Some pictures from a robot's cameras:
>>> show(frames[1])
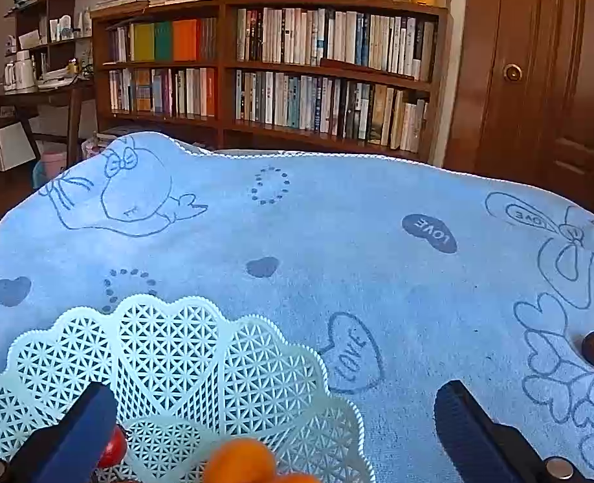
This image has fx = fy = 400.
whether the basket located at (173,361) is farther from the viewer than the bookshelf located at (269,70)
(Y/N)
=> N
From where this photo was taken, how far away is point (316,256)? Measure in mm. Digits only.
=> 395
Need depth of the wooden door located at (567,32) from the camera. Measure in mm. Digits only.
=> 1037
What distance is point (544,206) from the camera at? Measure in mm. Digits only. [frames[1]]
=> 546
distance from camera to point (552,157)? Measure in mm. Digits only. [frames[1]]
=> 1252
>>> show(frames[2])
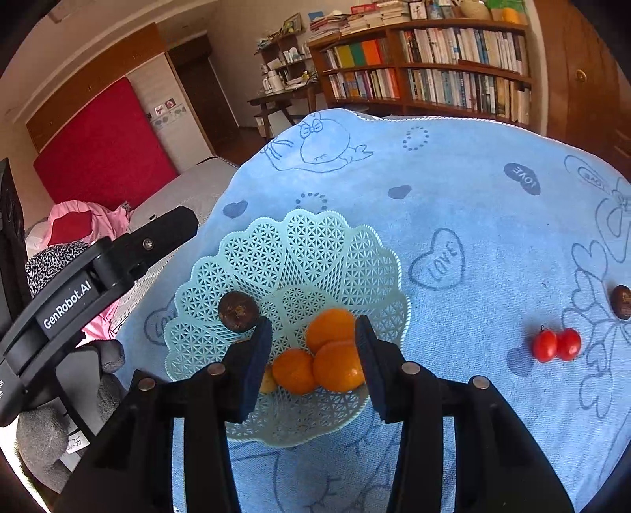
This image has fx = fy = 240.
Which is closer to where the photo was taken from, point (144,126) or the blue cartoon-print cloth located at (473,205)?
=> blue cartoon-print cloth located at (473,205)
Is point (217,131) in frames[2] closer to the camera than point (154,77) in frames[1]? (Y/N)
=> N
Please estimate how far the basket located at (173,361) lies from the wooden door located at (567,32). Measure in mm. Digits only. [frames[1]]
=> 1568
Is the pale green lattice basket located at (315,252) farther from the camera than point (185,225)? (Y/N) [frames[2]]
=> Y
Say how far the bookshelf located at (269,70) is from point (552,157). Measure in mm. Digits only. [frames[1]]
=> 1128
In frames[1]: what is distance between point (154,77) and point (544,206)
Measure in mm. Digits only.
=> 1709
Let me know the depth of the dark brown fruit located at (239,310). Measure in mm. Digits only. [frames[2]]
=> 223
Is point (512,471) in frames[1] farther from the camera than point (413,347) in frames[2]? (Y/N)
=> N
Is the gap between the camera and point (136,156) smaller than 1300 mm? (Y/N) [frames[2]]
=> N
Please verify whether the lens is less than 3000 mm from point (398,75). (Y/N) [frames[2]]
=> Y
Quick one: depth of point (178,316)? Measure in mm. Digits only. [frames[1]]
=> 244
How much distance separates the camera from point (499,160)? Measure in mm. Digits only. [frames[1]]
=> 1363
